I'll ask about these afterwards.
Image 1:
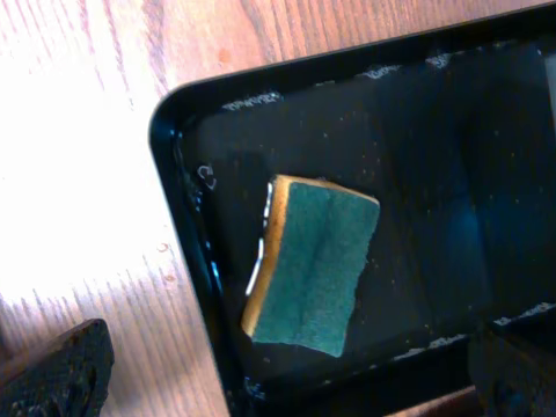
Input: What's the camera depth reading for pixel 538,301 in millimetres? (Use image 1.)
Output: 242 millimetres
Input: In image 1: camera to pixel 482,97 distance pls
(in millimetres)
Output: 224 millimetres
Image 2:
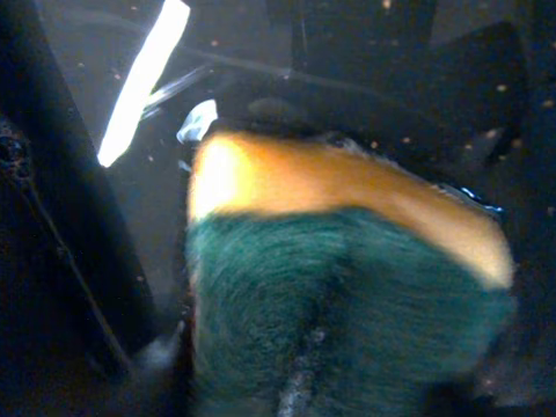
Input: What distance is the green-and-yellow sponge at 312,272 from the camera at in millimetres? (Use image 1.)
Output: 200 millimetres
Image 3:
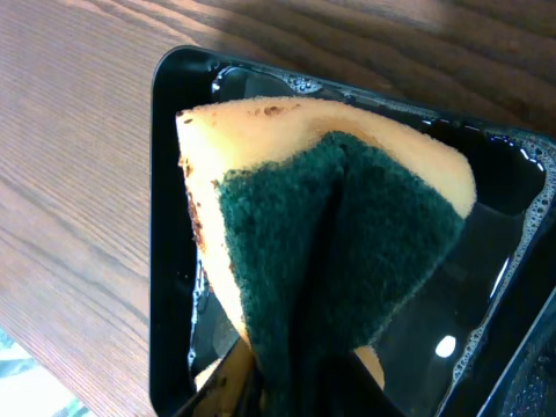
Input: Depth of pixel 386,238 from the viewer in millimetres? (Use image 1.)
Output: 228 millimetres
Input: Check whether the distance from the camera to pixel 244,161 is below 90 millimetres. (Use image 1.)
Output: no
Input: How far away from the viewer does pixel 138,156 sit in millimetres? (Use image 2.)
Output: 85 millimetres
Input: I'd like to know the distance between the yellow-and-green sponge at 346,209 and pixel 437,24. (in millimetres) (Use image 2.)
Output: 37 millimetres
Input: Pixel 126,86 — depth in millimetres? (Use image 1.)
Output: 203 millimetres
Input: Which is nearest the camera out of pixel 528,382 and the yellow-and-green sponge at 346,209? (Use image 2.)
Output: the yellow-and-green sponge at 346,209
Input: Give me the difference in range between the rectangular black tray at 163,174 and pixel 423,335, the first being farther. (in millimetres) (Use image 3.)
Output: 46 millimetres
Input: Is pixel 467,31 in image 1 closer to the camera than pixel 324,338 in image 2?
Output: no
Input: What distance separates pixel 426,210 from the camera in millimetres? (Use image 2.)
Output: 63 millimetres
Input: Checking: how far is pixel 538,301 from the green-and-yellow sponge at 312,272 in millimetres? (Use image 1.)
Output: 163 millimetres
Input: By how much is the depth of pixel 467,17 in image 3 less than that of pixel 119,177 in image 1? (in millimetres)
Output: 62 millimetres
